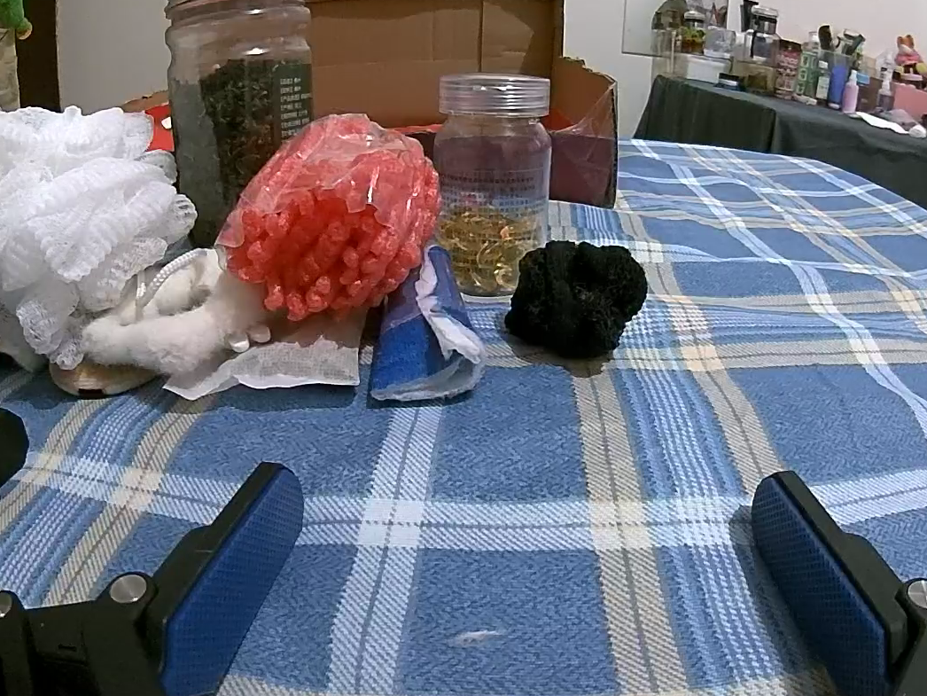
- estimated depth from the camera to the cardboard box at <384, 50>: 48 centimeters
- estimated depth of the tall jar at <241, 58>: 15 centimeters
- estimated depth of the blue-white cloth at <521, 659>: 8 centimeters
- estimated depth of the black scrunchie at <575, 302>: 15 centimeters
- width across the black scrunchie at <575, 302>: 4 centimeters
